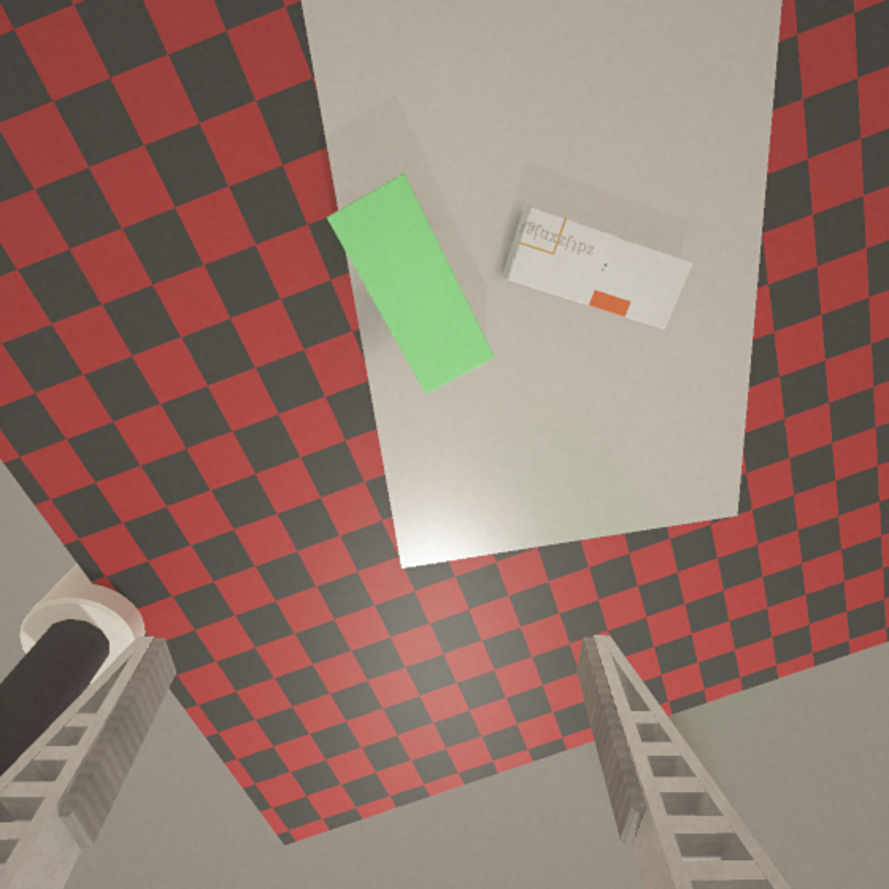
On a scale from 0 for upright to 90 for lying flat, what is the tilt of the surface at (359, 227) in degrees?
90 deg.

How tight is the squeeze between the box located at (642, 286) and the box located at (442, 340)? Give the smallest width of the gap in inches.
1.3 inches.

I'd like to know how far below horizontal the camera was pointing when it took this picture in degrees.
68 deg.

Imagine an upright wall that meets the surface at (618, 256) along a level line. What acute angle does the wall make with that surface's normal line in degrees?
0 deg.

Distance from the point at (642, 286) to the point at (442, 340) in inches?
5.9 inches.

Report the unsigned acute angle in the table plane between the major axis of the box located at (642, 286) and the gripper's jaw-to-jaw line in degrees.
16 deg.

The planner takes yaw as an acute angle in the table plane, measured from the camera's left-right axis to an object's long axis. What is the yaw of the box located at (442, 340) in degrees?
62 deg.

